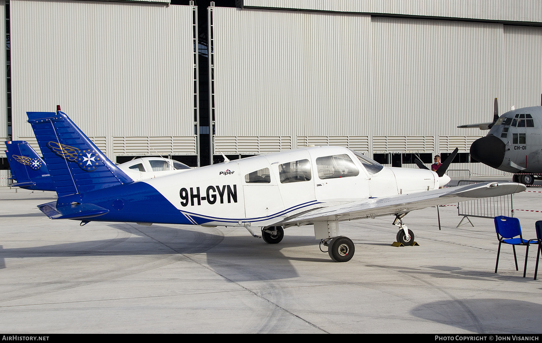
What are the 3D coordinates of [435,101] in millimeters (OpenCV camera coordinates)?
(14959, -6332, 40500)

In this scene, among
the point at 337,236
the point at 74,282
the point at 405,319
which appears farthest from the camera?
the point at 337,236

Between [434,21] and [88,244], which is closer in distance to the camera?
[88,244]

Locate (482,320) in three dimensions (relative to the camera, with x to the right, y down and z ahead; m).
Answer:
(2.36, 1.65, 4.95)

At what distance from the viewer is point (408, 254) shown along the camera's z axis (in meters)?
9.11

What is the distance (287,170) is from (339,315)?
4080 mm

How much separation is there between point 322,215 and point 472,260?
9.86 ft

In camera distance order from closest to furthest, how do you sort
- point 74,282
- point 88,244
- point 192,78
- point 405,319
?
point 405,319 → point 74,282 → point 88,244 → point 192,78

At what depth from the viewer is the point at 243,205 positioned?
8.75 meters

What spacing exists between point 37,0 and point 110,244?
103ft

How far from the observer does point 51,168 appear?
8391 millimetres

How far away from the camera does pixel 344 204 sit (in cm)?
886

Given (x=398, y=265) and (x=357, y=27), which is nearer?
(x=398, y=265)

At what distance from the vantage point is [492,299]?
18.9 ft

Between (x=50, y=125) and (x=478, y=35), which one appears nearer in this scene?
(x=50, y=125)

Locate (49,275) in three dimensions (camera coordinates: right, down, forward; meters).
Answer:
(-3.84, 1.79, 7.71)

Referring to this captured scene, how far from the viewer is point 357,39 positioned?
38.7 metres

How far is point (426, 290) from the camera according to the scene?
629 cm

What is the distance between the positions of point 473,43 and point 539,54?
776 cm

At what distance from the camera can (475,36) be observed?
41031 millimetres

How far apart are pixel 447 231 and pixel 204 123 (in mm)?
38843

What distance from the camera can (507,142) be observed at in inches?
939

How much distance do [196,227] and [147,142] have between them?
22895 millimetres
